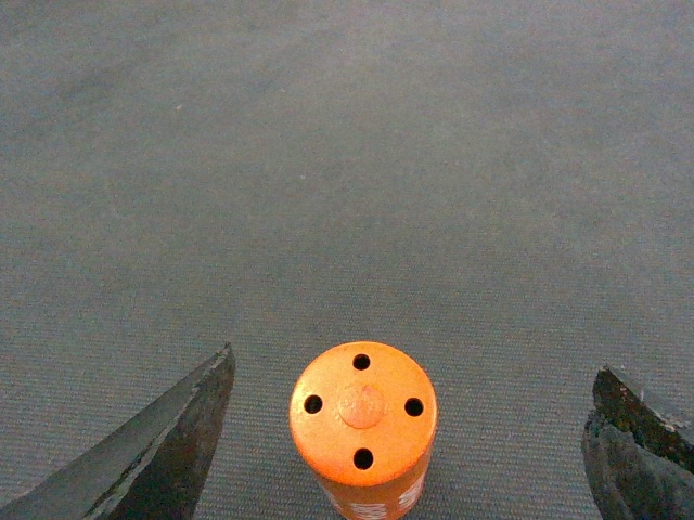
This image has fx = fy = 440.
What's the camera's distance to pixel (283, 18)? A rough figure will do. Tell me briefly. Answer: Relative to the camera, pixel (283, 18) sits at a depth of 63 cm.
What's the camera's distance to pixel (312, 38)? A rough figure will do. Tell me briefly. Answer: Relative to the camera, pixel (312, 38) sits at a depth of 57 cm.
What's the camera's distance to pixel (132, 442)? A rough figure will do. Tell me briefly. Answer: Relative to the camera, pixel (132, 442) sits at a depth of 7 cm.
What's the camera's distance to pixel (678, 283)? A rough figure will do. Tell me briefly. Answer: Relative to the camera, pixel (678, 283) sits at a depth of 26 cm.
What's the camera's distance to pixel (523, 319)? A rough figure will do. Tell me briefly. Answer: Relative to the camera, pixel (523, 319) sits at a depth of 25 cm.
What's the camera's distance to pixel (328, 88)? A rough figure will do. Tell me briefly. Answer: Relative to the camera, pixel (328, 88) sits at a depth of 47 cm.
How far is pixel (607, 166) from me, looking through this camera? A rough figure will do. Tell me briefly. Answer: The estimated depth of pixel (607, 166) from the camera is 34 cm.
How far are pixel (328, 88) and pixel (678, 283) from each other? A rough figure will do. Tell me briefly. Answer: In the real scene, pixel (328, 88) and pixel (678, 283) are separated by 37 cm, point to point.
